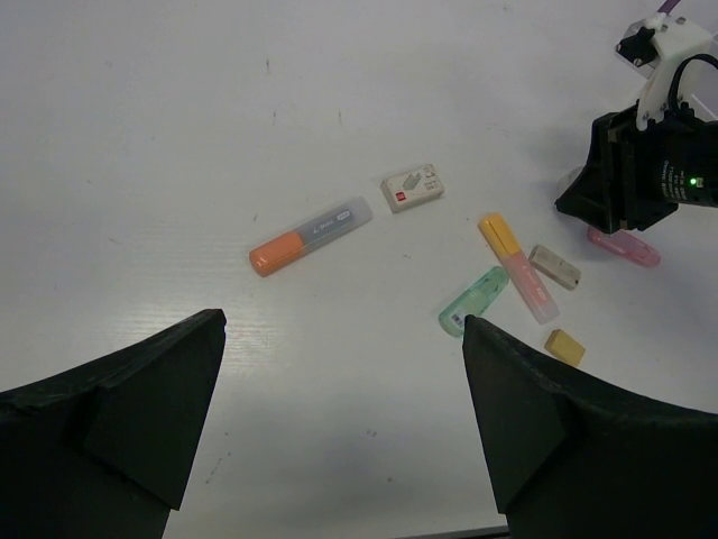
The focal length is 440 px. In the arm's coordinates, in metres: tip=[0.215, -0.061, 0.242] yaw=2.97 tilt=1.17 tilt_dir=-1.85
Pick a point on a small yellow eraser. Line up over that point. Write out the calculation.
Small yellow eraser: at (564, 348)
Where the gripper would land: (287, 365)
Error right in the picture ≈ 0.259 m
Error up in the picture ≈ 0.021 m
Picture right, in the arm's axes = (cos(yaw), sin(yaw)) = (cos(2.97), sin(2.97)) = (-0.985, 0.171)
Picture up, in the arm's axes = (-sin(yaw), cos(yaw)) = (-0.171, -0.985)
Move = error right × picture right + error up × picture up = 0.259 × (-0.985, 0.171) + 0.021 × (-0.171, -0.985) = (-0.259, 0.024) m
New position = tip + move = (0.215, -0.061) + (-0.259, 0.024) = (-0.044, -0.037) m
Length of the move = √((-0.259)² + 0.024²) = 0.260 m
Lined up before the move (within 0.02 m)? 0.260 ≥ 0.02, so no
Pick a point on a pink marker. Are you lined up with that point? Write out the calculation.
Pink marker: at (622, 244)
Where the gripper would land: (287, 365)
Error right in the picture ≈ 0.341 m
Error up in the picture ≈ 0.131 m
Picture right, in the arm's axes = (cos(yaw), sin(yaw)) = (cos(2.97), sin(2.97)) = (-0.985, 0.171)
Picture up, in the arm's axes = (-sin(yaw), cos(yaw)) = (-0.171, -0.985)
Move = error right × picture right + error up × picture up = 0.341 × (-0.985, 0.171) + 0.131 × (-0.171, -0.985) = (-0.358, -0.071) m
New position = tip + move = (0.215, -0.061) + (-0.358, -0.071) = (-0.143, -0.132) m
Length of the move = √((-0.358)² + (-0.071)²) = 0.365 m
Lined up (within 0.02 m)? 0.365 ≥ 0.02, so no
